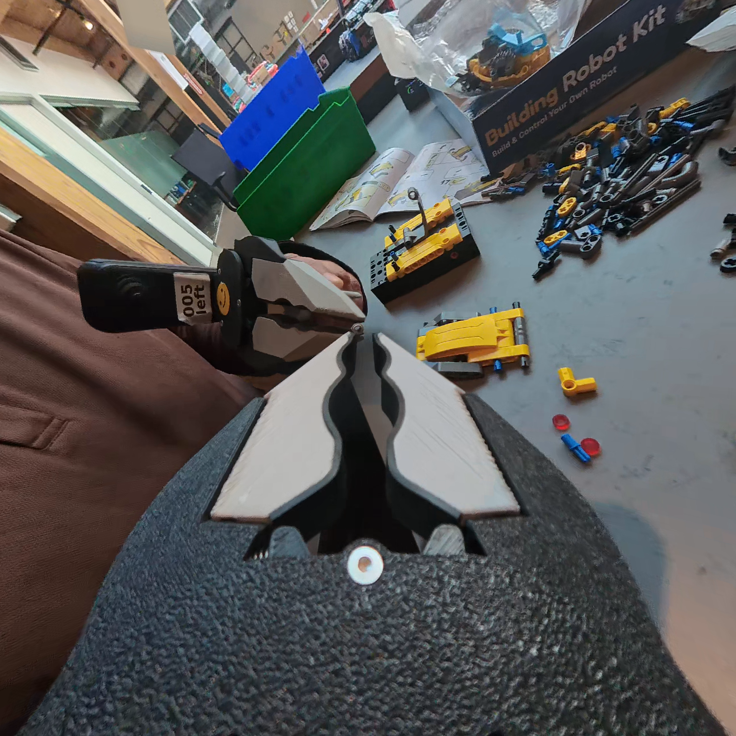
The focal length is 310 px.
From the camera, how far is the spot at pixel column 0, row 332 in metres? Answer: roughly 0.215 m
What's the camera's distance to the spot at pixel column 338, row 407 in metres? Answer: roughly 0.100 m
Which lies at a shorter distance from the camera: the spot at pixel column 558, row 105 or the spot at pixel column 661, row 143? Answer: the spot at pixel column 661, row 143
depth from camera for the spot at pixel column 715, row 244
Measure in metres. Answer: roughly 0.173 m
